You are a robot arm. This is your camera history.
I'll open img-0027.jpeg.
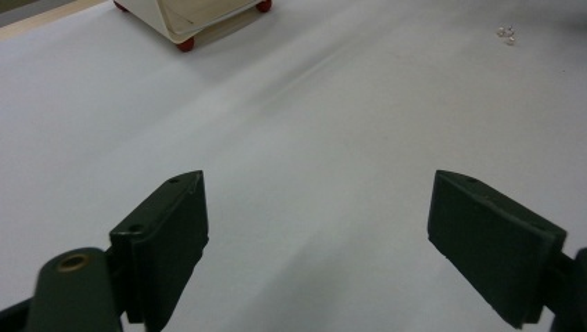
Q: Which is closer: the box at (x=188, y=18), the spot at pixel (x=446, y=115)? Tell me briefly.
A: The spot at pixel (x=446, y=115).
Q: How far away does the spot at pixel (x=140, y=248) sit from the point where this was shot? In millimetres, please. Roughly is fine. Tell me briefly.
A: Approximately 62 mm.
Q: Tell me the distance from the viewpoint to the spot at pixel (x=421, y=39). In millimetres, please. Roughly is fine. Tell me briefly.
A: 271 mm from the camera.
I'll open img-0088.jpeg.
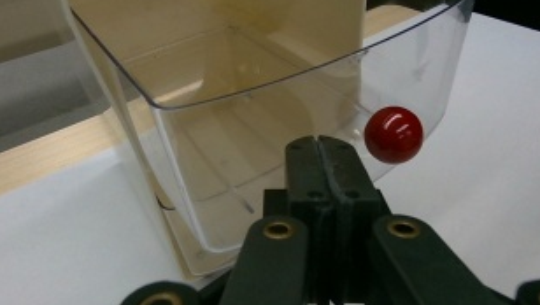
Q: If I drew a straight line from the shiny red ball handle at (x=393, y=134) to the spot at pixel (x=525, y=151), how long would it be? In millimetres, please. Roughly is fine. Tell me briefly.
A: About 264 mm.
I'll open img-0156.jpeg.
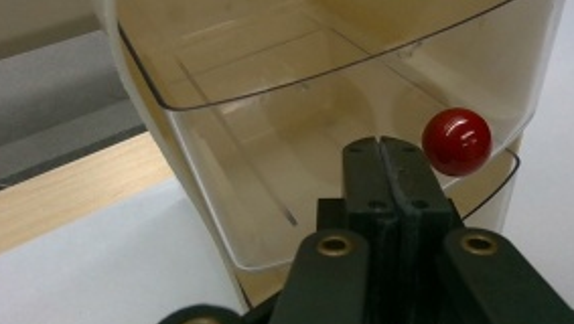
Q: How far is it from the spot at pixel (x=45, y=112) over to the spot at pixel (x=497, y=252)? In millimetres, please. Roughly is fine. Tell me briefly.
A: About 1946 mm, straight-line.
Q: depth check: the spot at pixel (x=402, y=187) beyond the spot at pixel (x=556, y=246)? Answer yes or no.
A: No.
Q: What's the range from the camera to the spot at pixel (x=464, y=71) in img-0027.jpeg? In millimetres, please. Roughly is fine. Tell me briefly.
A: Close to 240 mm.
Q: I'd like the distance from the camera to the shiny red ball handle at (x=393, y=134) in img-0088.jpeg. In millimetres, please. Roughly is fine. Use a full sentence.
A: The shiny red ball handle at (x=393, y=134) in img-0088.jpeg sits about 107 mm away.
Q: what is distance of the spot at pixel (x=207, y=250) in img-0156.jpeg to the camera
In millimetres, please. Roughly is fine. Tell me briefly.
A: I'd say 277 mm.
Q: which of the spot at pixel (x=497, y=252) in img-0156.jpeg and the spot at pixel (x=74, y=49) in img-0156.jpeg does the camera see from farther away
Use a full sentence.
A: The more distant is the spot at pixel (x=74, y=49) in img-0156.jpeg.
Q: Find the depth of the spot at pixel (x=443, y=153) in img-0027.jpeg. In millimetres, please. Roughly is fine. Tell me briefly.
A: The depth is 187 mm.
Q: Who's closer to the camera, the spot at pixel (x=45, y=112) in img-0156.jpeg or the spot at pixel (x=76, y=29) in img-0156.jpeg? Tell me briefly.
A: That would be the spot at pixel (x=76, y=29) in img-0156.jpeg.
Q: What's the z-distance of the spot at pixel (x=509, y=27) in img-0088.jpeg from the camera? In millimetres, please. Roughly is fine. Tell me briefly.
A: Maybe 487 mm.
